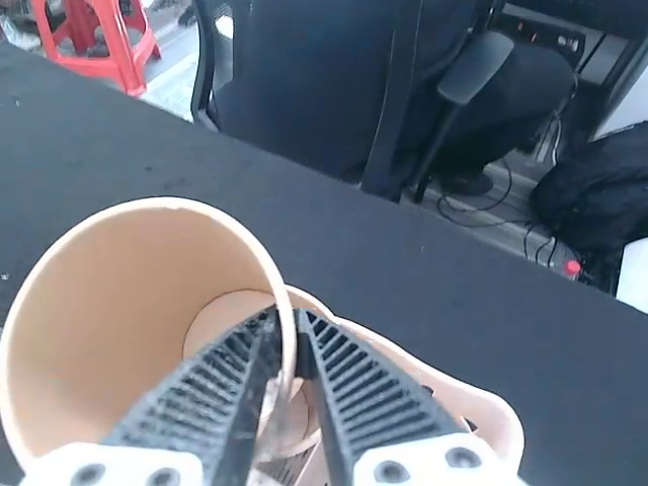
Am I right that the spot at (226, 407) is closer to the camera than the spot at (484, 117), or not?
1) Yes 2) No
1
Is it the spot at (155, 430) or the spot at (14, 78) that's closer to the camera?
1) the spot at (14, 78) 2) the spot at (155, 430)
2
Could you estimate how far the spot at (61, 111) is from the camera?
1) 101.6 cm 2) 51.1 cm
2
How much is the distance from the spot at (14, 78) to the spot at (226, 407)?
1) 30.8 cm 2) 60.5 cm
2
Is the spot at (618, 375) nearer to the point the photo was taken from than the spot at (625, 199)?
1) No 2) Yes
2
